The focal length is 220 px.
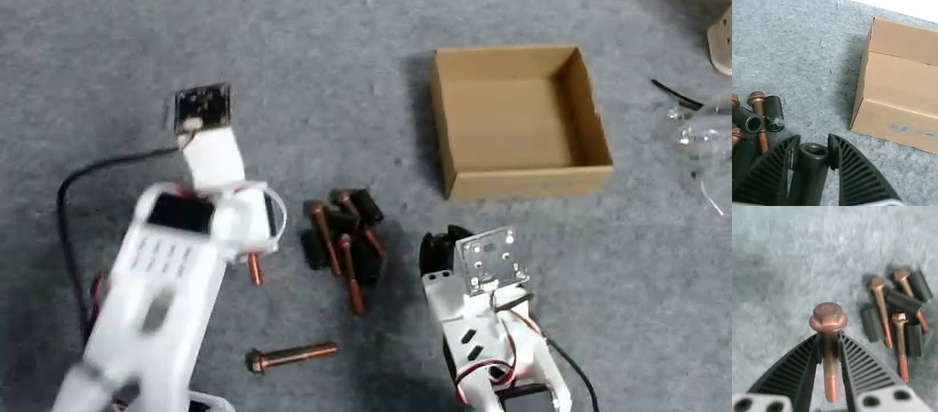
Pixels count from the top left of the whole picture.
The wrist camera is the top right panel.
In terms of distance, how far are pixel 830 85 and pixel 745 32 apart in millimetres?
154

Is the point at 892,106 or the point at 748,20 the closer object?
the point at 892,106

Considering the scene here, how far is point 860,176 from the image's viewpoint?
9.4 centimetres

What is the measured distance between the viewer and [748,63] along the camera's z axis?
0.272 metres

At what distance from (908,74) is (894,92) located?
4.7 centimetres

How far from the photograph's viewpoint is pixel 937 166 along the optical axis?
22.2 centimetres

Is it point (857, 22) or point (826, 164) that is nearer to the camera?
point (826, 164)

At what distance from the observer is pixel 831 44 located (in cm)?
32.5

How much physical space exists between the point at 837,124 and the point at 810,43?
0.147 m

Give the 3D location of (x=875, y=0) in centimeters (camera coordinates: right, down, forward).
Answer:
(7.8, -19.9, 42.0)

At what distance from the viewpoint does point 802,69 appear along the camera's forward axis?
28.1cm

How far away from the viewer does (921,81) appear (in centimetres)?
30.0

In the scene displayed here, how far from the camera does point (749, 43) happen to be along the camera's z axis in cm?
29.7

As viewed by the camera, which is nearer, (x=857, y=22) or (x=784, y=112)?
(x=784, y=112)

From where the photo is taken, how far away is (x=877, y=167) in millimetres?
211

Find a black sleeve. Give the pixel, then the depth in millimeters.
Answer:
(810, 172), 119 millimeters

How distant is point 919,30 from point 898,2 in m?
0.155

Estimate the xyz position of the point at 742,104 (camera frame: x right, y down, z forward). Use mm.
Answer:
(-100, 2, 232)
